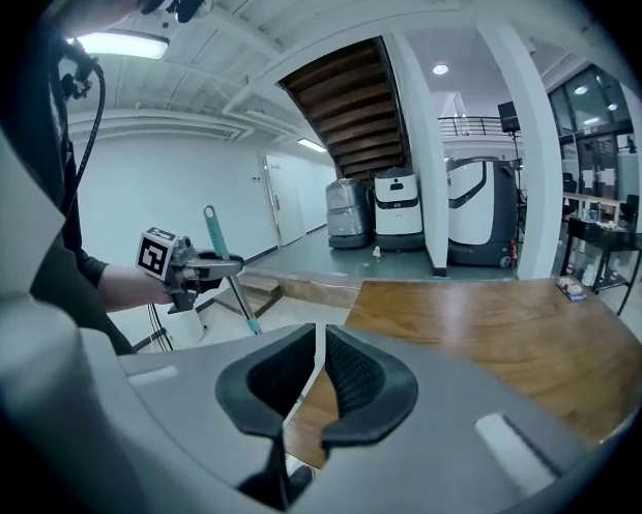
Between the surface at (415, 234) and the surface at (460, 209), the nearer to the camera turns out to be the surface at (460, 209).
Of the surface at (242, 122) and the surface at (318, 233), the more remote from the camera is the surface at (318, 233).
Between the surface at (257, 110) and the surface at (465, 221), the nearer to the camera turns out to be the surface at (465, 221).
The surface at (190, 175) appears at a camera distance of 5 feet.
